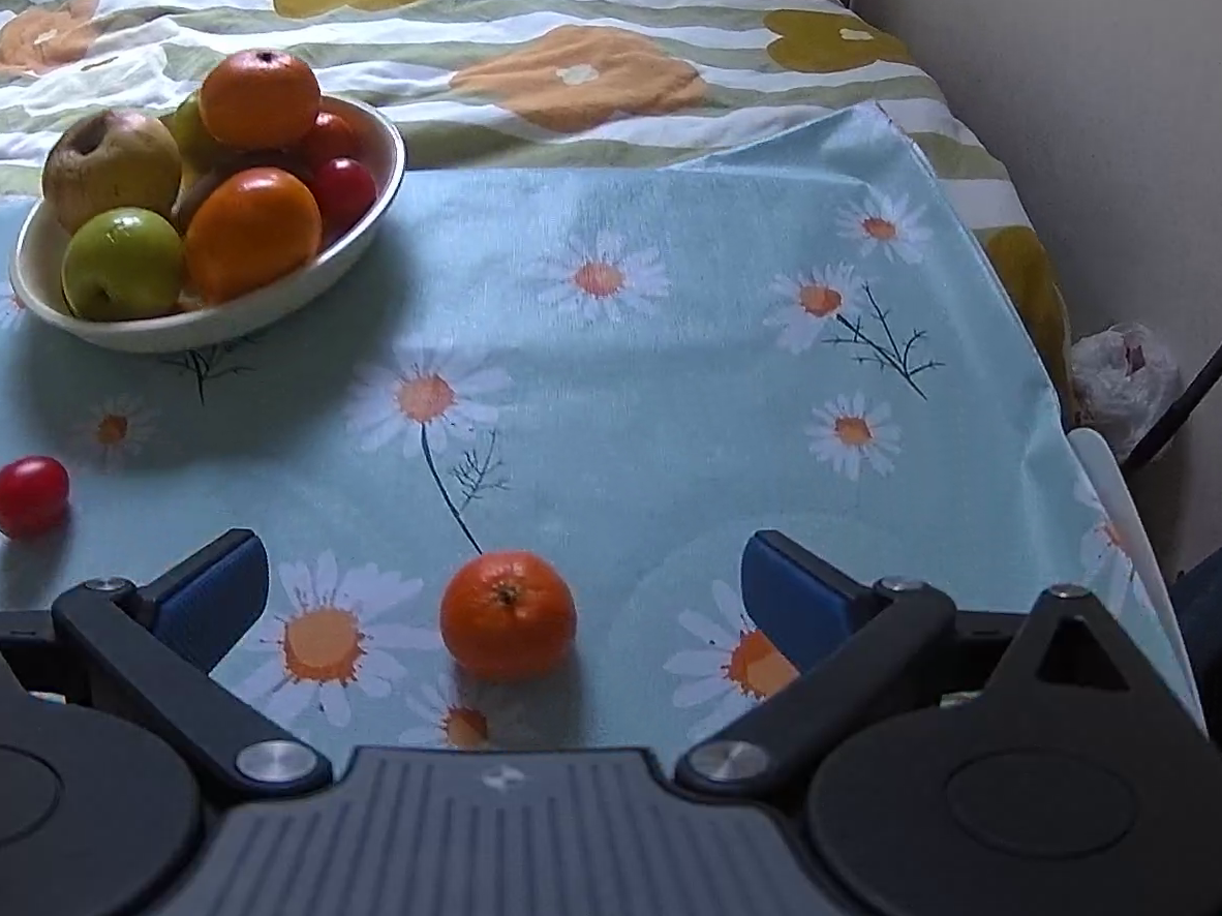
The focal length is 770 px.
(1) After trading the spots of the small orange at (505, 608) and the green apple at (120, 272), which way would the green apple have moved in the picture, left or right?
A) left
B) right
Solution: B
(2) If the small orange at (505, 608) is tapped gently on its left side as the camera sees it, so it shifts a bit, are the green apple and the small orange at (505, 608) further apart or closer together afterwards?
A) closer together
B) further apart
Solution: B
(3) If a crop mistakenly cut the part of the bowl at (39, 244) out of the photo, which half was removed, left or right?
A) left
B) right
Solution: A
(4) Would turning the camera right reduce the error in centring the bowl at (39, 244)?
A) no
B) yes
Solution: A
